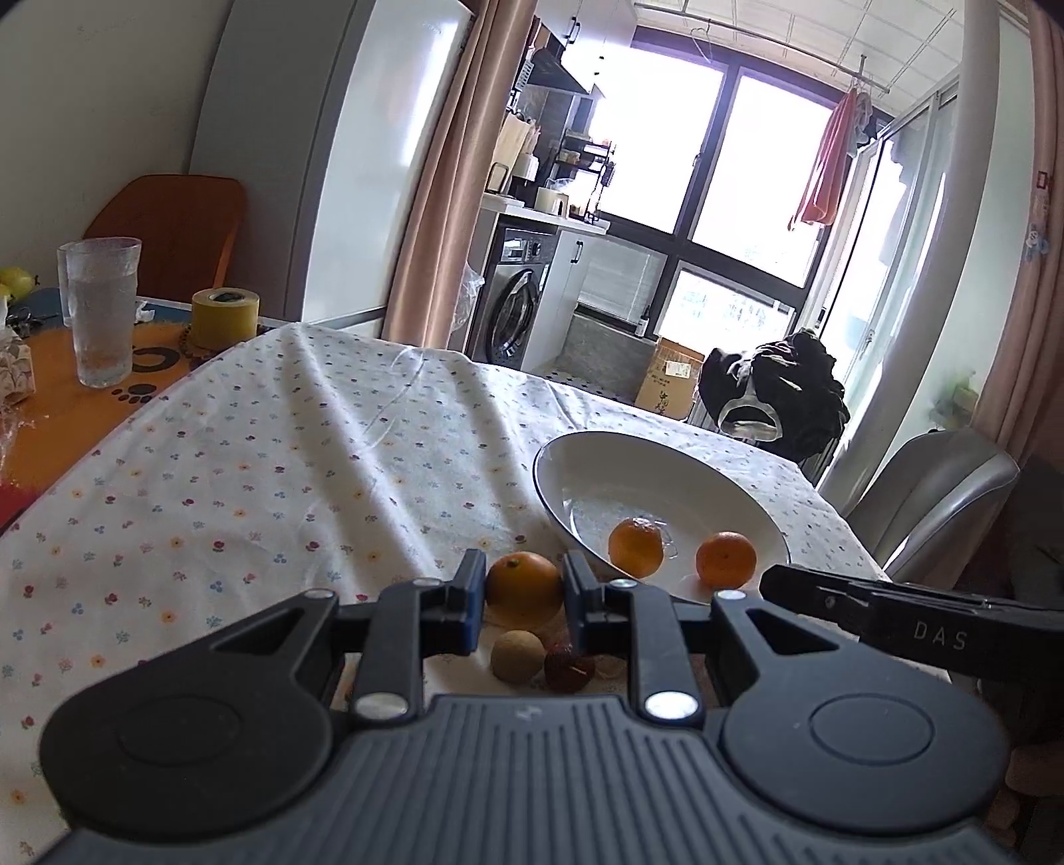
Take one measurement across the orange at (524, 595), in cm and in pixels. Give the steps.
True size ≈ 2.2 cm
Edges: (524, 551), (524, 631)
Size in pixels = 631 - 551 = 80 px
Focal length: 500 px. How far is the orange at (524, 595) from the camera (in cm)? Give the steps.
Depth = focal length × true size / size in pixels = 500 × 2.2 / 80 = 13.8 cm
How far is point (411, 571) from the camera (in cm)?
26.4
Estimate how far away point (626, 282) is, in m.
2.860
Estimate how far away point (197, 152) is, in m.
0.892
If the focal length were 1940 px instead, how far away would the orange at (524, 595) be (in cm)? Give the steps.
Depth = focal length × true size / size in pixels = 1940 × 2.2 / 80 = 53.4 cm
